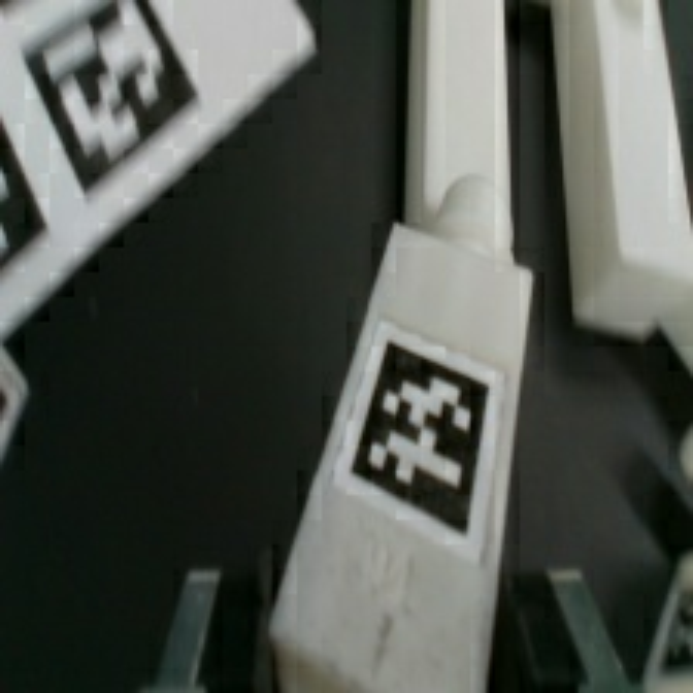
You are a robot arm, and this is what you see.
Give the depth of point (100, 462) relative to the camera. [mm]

approximately 156 mm

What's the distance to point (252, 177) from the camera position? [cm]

approximately 18.8 cm

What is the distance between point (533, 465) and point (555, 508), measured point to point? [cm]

approximately 1.1 cm

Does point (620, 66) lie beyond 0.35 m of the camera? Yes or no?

no

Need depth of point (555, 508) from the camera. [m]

approximately 0.177 m

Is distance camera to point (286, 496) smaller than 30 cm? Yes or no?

yes

